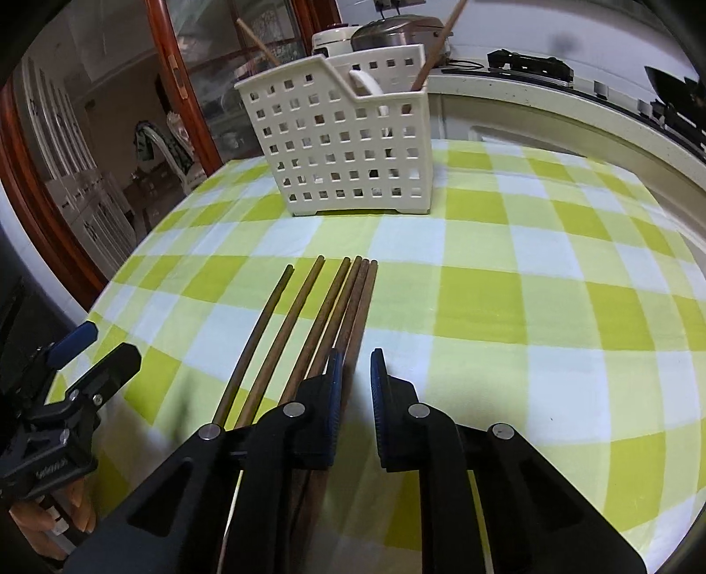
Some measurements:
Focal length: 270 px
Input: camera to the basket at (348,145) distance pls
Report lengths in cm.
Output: I'd estimate 19.3 cm.
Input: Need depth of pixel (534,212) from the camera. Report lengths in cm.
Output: That's 20.4 cm.
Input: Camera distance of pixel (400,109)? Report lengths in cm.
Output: I'd say 15.8 cm.
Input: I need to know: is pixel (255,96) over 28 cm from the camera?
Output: No.
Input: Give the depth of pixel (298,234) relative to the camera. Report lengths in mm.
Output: Roughly 245 mm.
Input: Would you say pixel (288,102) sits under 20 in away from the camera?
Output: Yes.
